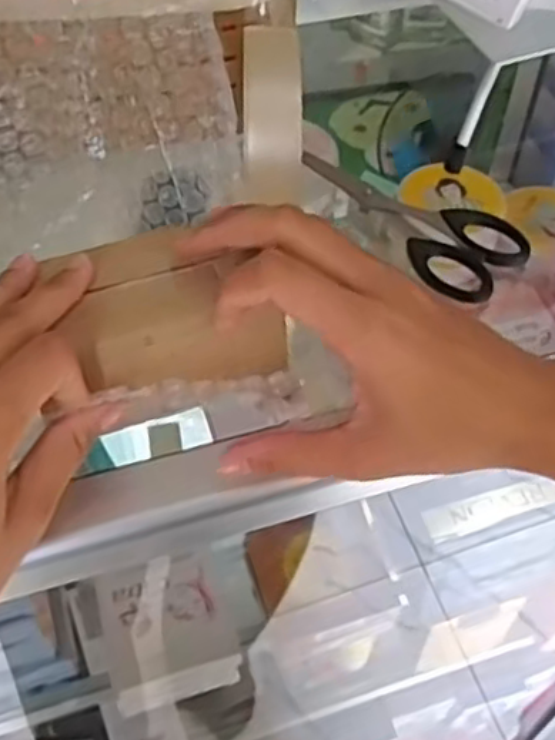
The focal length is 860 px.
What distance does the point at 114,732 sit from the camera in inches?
26.66

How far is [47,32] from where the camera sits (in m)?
0.371

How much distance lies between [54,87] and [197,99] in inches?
2.52

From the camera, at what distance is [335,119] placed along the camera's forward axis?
2.015 metres

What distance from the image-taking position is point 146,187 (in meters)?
0.402

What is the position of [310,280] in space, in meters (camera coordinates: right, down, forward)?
(0.011, -0.032, 0.290)

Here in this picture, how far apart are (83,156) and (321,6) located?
0.806ft

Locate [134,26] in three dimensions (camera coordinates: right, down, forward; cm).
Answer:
(-6.5, -15.6, 37.7)

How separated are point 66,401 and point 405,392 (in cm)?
12.0

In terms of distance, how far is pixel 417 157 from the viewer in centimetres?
188.2

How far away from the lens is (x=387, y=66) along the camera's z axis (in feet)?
6.562

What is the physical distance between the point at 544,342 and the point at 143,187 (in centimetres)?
34.5

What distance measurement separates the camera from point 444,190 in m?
0.655

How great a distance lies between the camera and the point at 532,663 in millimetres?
802

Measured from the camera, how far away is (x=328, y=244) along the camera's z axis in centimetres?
30.7

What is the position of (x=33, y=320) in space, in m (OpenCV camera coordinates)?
(-0.087, -0.019, 0.307)

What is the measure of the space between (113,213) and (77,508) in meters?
0.361
